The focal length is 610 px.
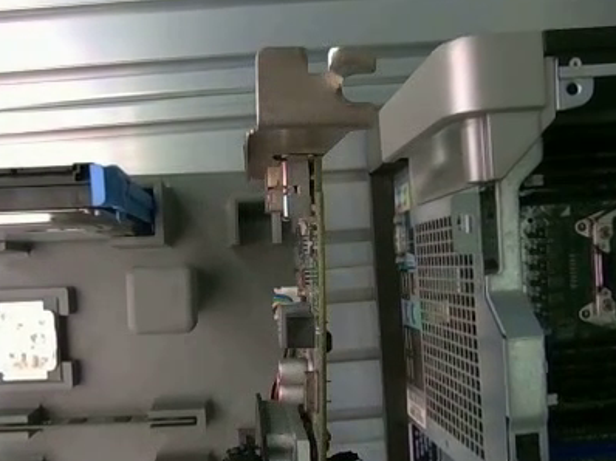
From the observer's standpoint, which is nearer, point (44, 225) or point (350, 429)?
point (44, 225)

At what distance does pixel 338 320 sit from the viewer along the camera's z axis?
40.7 cm

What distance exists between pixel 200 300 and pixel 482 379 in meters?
0.194

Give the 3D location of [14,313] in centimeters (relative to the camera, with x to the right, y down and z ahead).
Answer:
(-18.4, 5.2, 36.6)

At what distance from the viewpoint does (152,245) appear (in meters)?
0.355

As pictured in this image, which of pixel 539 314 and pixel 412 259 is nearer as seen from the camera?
pixel 412 259

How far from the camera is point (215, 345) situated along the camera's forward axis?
0.393m

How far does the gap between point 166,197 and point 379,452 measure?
0.718 ft

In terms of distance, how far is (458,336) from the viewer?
293 millimetres

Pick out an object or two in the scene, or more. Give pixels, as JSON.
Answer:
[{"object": "silvery metal bracket", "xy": [297, 118]}, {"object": "graphics card", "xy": [305, 288]}]

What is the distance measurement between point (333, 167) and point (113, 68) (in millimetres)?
158

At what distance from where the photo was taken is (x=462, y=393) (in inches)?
11.51

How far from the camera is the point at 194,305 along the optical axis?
0.258 meters

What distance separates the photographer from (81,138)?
1.309 ft

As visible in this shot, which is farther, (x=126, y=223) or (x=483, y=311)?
(x=126, y=223)

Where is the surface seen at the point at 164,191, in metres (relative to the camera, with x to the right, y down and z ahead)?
(-0.086, -0.023, 0.365)

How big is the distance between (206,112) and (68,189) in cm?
17.6

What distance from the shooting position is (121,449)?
381 mm
